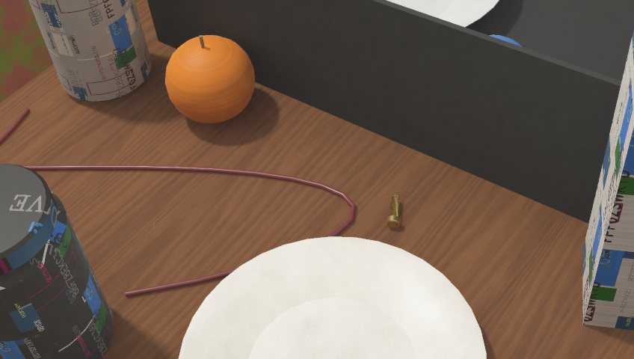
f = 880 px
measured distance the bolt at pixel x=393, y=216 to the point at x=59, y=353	8.9 inches
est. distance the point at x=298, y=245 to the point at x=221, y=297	2.3 inches
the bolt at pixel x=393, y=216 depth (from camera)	22.9 inches
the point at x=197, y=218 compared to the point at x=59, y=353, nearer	The point at x=59, y=353
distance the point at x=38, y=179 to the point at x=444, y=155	11.1 inches
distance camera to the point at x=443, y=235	22.8 inches
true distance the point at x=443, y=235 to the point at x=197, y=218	6.6 inches
